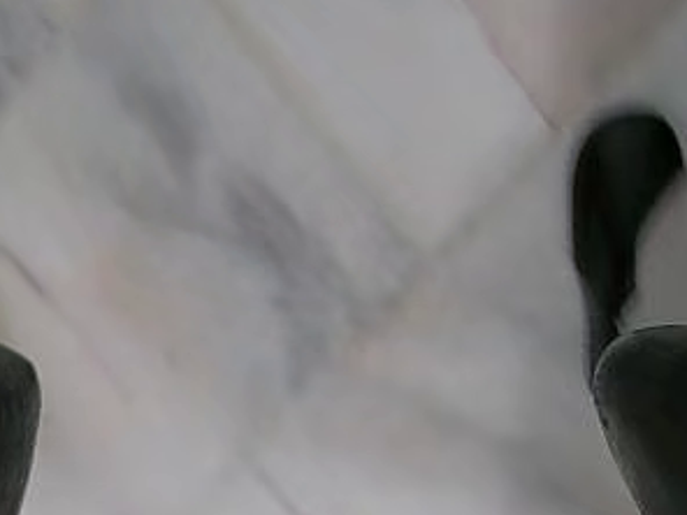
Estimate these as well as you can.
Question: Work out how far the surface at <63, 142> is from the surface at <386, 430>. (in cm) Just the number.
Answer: 28.4

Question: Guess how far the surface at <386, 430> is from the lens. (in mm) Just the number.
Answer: 619

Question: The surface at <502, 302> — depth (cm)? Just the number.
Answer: 60.3

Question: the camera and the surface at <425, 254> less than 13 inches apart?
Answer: no

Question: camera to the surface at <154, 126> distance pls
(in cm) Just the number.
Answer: 60.3

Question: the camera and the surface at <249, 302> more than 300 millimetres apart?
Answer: yes

